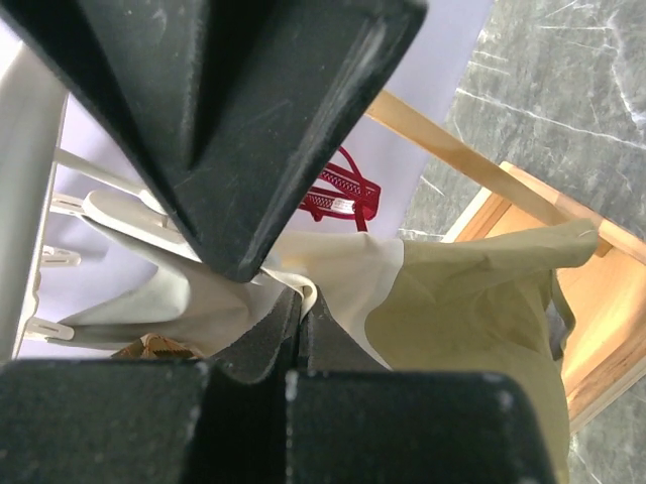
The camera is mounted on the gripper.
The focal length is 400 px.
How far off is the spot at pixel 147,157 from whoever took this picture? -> 0.080m.
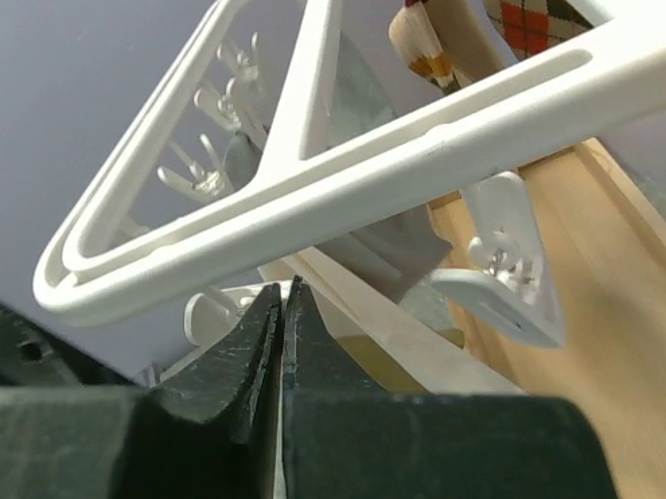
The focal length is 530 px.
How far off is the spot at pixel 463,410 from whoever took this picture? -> 0.034m.
